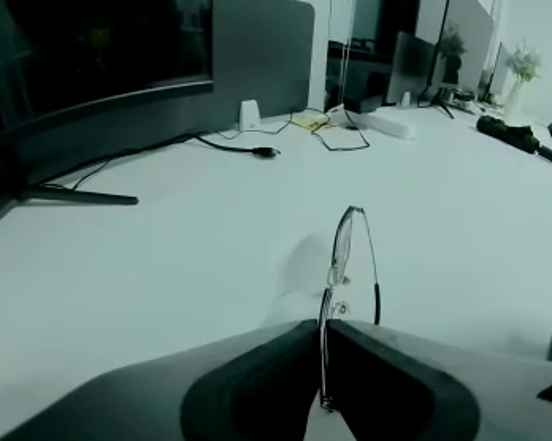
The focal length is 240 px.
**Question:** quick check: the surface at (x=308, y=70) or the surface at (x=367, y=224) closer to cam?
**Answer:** The surface at (x=367, y=224)

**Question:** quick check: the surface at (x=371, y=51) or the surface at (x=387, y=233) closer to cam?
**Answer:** The surface at (x=387, y=233)

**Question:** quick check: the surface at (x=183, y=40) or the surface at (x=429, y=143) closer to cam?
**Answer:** The surface at (x=183, y=40)

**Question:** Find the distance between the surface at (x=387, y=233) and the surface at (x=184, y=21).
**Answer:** Approximately 0.36 metres

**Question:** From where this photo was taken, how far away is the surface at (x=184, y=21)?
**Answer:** Approximately 0.24 metres

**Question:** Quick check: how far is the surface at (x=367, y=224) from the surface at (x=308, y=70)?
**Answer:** Approximately 0.42 metres

